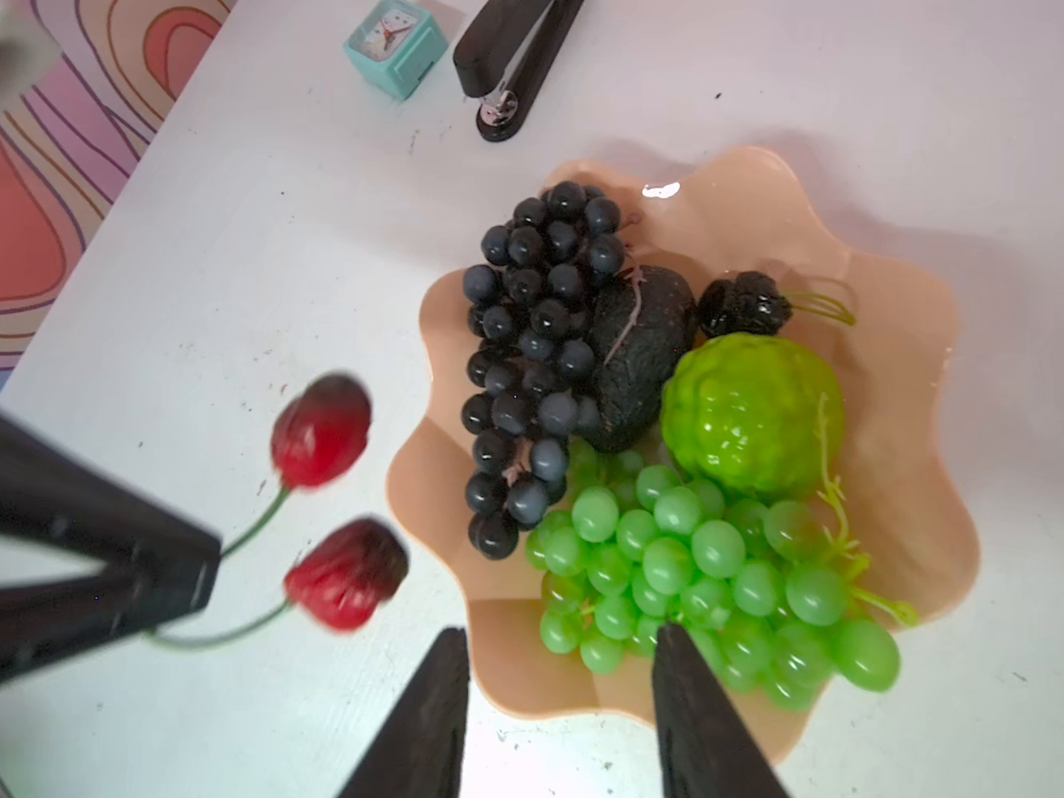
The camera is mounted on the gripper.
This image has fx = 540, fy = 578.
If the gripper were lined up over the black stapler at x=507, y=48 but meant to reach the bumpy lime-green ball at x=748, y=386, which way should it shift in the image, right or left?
Right.
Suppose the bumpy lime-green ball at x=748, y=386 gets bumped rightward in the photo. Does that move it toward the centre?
No.
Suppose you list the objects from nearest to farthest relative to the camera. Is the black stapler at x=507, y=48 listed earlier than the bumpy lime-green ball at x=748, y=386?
No.
